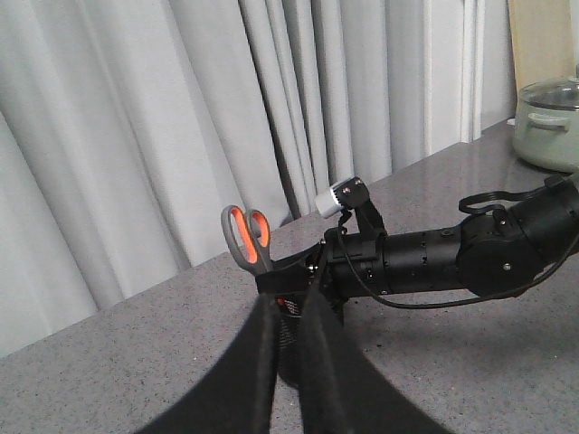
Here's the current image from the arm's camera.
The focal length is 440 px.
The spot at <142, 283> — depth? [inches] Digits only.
27.5
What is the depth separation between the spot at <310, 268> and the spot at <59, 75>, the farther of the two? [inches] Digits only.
5.6
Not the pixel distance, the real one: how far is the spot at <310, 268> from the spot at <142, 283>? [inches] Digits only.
15.0
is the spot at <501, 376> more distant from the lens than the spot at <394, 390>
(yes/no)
yes
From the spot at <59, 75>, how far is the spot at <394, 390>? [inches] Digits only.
23.7
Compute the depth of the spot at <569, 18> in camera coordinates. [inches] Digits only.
46.3
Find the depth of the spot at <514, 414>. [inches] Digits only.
16.9
